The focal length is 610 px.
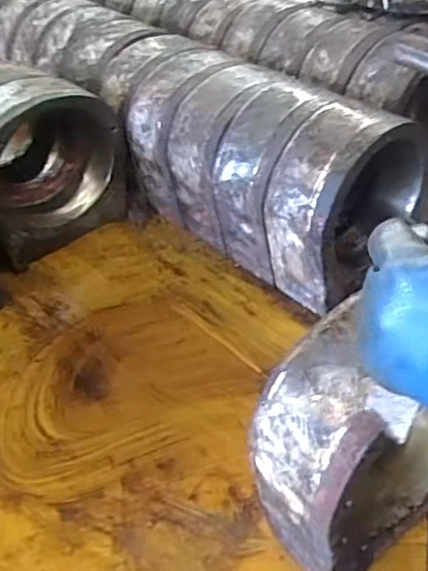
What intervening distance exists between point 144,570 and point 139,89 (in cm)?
59.7

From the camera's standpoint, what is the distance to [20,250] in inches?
34.41

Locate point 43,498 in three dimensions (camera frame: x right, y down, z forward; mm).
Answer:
(-165, 204, 638)

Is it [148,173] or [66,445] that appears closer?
[66,445]

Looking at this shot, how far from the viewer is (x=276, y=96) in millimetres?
759

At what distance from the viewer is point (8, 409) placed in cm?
71.7

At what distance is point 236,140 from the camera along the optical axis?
755 mm

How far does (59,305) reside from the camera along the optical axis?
83.5cm

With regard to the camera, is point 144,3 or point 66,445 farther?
point 144,3

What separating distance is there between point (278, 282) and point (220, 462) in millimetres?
269

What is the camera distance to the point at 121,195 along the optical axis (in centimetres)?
94.1

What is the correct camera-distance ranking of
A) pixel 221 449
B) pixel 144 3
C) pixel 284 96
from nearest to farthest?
pixel 221 449 < pixel 284 96 < pixel 144 3

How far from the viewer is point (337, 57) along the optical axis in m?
0.894

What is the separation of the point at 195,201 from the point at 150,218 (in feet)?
0.426

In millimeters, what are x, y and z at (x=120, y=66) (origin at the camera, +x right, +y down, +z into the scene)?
(-141, -330, 902)

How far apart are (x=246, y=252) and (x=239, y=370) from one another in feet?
0.585

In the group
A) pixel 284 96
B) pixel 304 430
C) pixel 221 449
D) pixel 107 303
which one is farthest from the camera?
pixel 107 303

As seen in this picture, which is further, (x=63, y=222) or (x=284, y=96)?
(x=63, y=222)

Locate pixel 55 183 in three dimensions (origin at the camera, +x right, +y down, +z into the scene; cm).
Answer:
(-24.3, -15.7, 94.6)

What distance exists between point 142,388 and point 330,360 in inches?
12.90

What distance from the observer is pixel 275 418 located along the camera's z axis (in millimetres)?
472

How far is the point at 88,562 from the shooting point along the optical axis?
1.948ft

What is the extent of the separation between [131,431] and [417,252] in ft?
1.457
